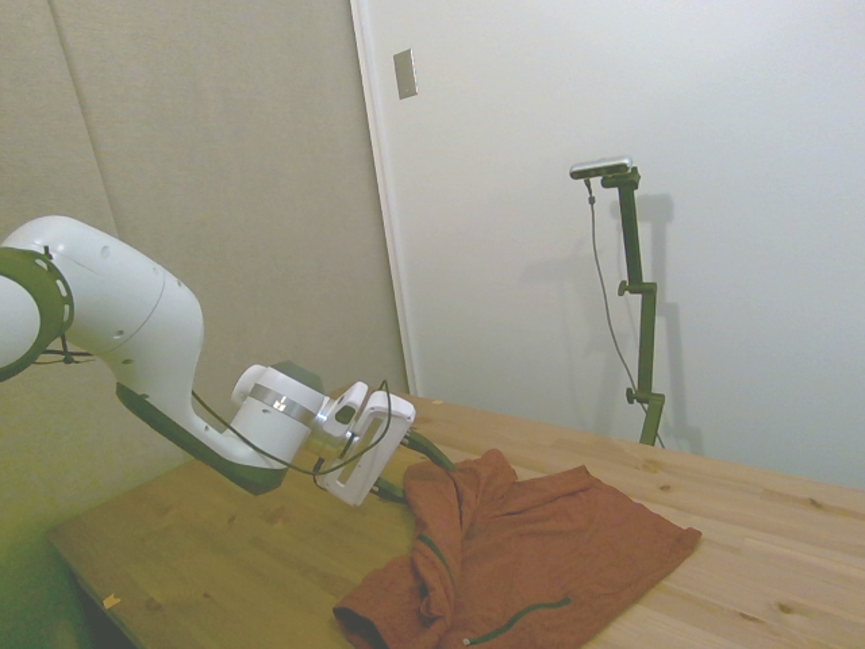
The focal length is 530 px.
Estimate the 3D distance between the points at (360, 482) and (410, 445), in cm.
10.4
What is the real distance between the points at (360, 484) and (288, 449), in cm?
18.3
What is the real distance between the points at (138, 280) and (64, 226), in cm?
7.4
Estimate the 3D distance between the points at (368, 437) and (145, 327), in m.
0.387
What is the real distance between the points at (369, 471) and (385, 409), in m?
0.118
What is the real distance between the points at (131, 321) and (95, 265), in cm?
5.9
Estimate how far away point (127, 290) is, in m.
0.494
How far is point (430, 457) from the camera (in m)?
0.817
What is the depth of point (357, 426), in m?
0.790
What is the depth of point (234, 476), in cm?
65.5
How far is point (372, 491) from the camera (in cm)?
84.8
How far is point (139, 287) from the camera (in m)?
0.504
